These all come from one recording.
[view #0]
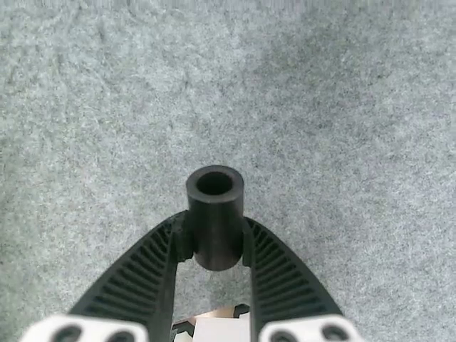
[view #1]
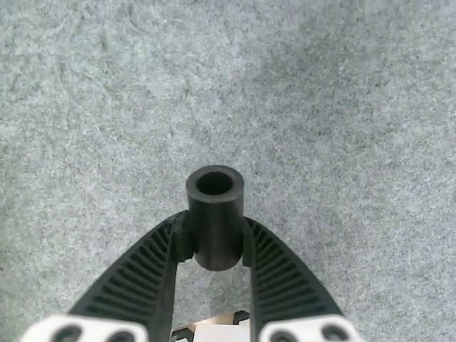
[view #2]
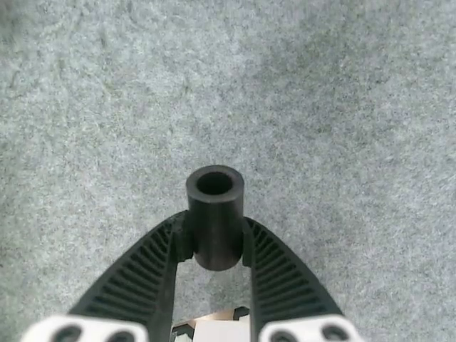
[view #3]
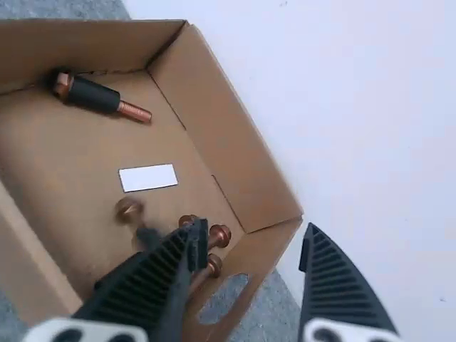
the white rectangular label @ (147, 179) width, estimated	1.9 cm
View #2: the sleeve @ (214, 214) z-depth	11.2 cm
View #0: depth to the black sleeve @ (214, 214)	11.3 cm
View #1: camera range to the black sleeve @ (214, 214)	11.2 cm
